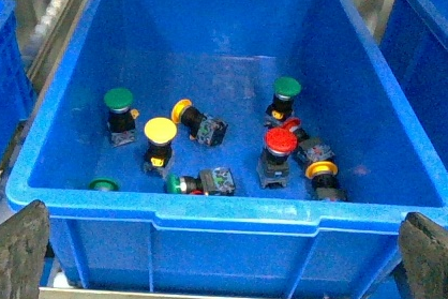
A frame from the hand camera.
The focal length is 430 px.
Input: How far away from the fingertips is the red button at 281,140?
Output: 44.0 cm
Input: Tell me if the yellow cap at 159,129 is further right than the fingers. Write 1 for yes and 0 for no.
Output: 0
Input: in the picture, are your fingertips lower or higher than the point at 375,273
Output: higher
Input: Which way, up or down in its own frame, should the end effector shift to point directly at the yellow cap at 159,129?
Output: down
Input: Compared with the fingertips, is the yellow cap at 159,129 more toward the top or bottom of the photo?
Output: top
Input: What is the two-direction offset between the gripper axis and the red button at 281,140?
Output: right: 11.5 cm, down: 21.1 cm
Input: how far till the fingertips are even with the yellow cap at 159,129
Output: 39.3 cm
